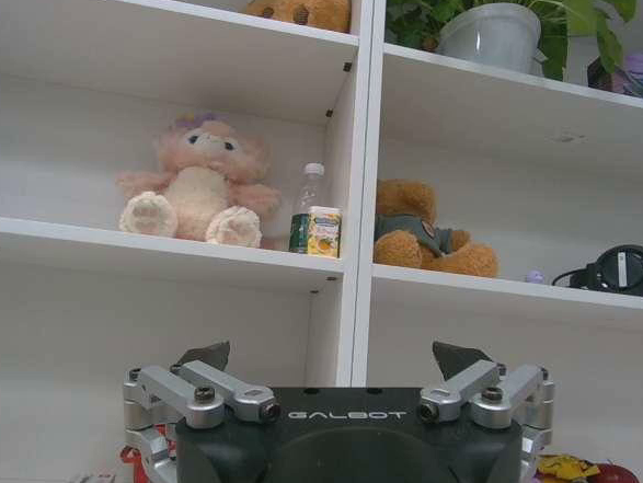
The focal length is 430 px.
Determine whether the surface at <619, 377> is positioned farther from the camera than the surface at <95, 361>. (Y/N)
Y.
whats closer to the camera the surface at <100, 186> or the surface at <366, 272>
In the depth comparison of the surface at <100, 186> and the surface at <366, 272>, the closer one is the surface at <366, 272>.
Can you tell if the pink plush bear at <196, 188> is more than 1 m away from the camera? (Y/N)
N.
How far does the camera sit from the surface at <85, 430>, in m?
From the lens, the surface at <85, 430> is about 0.659 m away.
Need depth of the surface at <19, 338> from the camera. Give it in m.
In camera coordinates, the surface at <19, 338> has a depth of 0.671 m.
